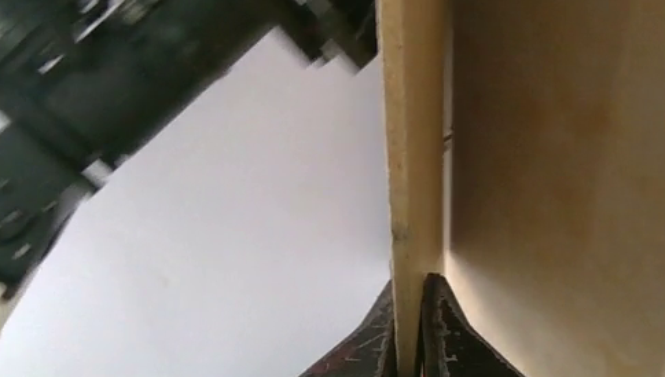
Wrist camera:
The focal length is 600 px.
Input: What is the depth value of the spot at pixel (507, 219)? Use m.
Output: It's 0.317m away.
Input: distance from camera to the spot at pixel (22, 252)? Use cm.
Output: Roughly 29.9cm from the viewpoint.
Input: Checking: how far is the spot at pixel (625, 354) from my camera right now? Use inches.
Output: Its depth is about 8.6in.
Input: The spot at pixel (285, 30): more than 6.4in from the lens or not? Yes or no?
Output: Yes
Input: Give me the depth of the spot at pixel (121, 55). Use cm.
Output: Maybe 28.7cm.
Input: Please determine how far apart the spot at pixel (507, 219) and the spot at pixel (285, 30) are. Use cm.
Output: Close to 15.3cm.
